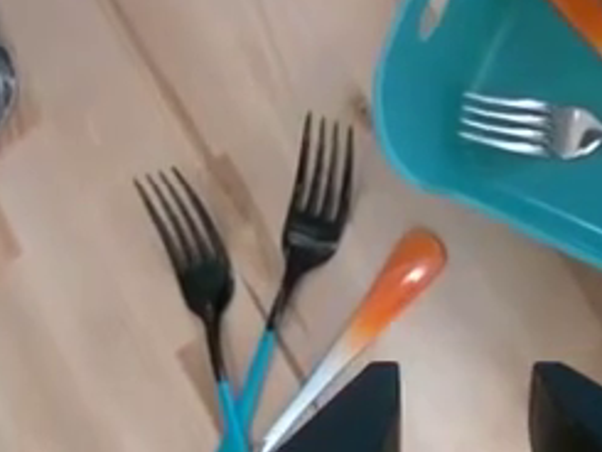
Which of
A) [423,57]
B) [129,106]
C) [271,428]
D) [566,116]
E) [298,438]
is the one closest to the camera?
[298,438]

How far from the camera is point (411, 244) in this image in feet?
1.085

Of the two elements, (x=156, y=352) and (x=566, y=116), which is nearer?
(x=566, y=116)

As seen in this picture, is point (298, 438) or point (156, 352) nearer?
point (298, 438)

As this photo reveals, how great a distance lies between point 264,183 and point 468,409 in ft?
0.428

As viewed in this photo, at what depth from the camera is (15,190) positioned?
0.398 metres

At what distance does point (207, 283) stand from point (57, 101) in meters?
0.116

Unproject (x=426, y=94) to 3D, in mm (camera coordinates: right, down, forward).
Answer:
(46, -47, 290)

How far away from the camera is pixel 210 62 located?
371mm

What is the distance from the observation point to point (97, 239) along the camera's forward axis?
15.01 inches

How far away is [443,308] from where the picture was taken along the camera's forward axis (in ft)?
1.067

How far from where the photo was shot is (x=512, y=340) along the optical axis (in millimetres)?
315

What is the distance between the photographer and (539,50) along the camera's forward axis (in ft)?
1.045

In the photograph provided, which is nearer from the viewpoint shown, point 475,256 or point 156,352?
point 475,256

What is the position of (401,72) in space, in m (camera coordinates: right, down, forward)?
(0.034, -0.051, 0.270)

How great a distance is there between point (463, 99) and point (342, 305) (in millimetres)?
99

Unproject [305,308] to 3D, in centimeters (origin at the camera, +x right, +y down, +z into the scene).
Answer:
(0.3, 3.5, 34.5)

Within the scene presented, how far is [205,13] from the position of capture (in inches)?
14.74

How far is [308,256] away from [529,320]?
96 millimetres

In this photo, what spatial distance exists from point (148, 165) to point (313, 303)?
3.93 inches

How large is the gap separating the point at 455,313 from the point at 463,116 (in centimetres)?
8.0

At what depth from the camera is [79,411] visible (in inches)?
14.80

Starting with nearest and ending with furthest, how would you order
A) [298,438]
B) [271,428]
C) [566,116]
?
[298,438]
[566,116]
[271,428]
